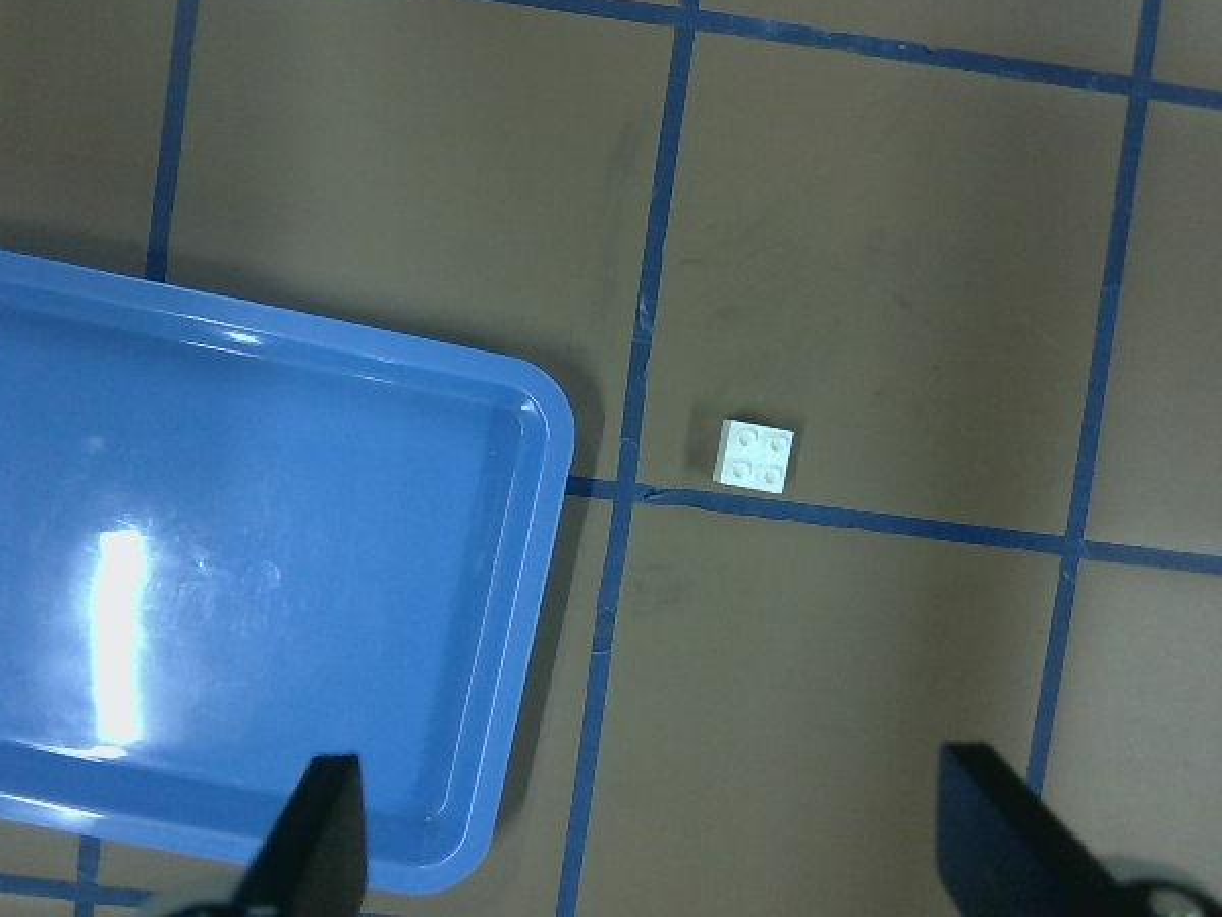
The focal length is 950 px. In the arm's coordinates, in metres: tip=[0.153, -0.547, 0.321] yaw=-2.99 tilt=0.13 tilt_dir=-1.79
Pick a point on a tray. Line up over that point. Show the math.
Tray: at (237, 538)
Going straight down, the gripper lands at: (571, 548)
Gap right in the image: about -0.169 m
Gap up in the image: about 0.009 m
Image right, in the arm's axes = (cos(yaw), sin(yaw)) = (cos(-2.99), sin(-2.99)) = (-0.989, -0.151)
Image up, in the arm's axes = (-sin(yaw), cos(yaw)) = (0.151, -0.989)
Move = gap right * image right + gap up * image up = -0.169 * (-0.989, -0.151) + 0.009 * (0.151, -0.989) = (0.169, 0.017) m
Goal = tip + move = (0.153, -0.547) + (0.169, 0.017) = (0.322, -0.530) m
Distance to move = sqrt(0.169^2 + 0.017^2) = 0.170 m
Lined up before the move (within 0.02 m)? 0.170 >= 0.02, so no
